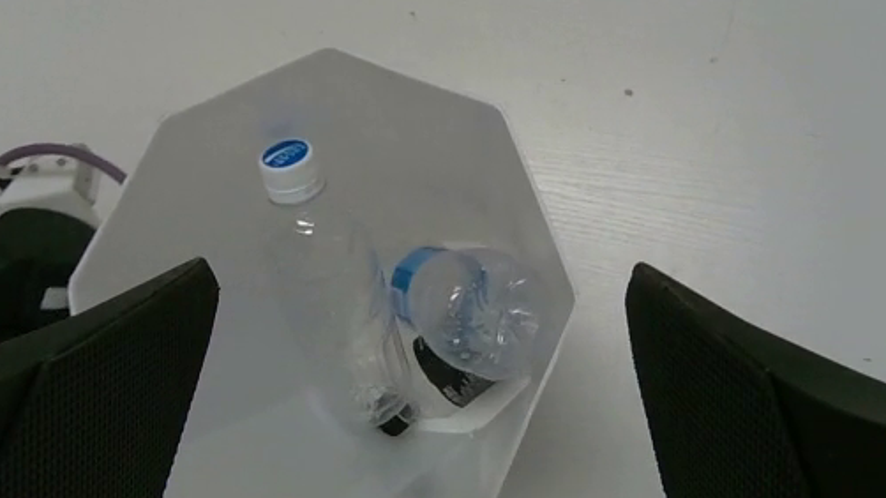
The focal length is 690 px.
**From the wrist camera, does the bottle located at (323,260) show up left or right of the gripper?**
left

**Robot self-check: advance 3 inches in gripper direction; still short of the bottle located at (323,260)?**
yes

